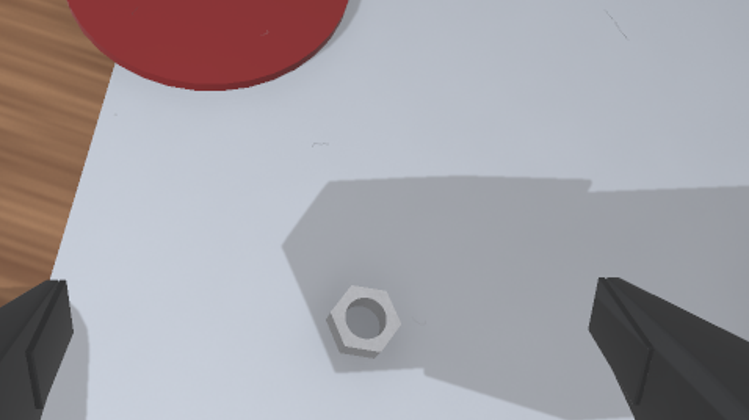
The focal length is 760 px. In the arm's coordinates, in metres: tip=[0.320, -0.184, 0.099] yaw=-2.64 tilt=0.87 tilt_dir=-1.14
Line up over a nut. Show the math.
Nut: pixel (378, 307)
Spot straight below the gripper: (304, 353)
Offset right in the picture ~ 0.018 m
Offset up in the picture ~ 0.010 m
Picture right, in the arm's axes = (cos(yaw), sin(yaw)) = (cos(-2.64), sin(-2.64)) = (-0.877, -0.481)
Picture up, in the arm's axes = (-sin(yaw), cos(yaw)) = (0.481, -0.877)
Move = offset right * picture right + offset up * picture up = 0.018 * (-0.877, -0.481) + 0.010 * (0.481, -0.877) = (-0.011, -0.017) m
New position = tip + move = (0.320, -0.184) + (-0.011, -0.017) = (0.309, -0.201) m
Length of the move = sqrt((-0.011)**2 + (-0.017)**2) = 0.02025 m
Lined up before moving (within 0.02 m)? 0.02025 >= 0.02, so no
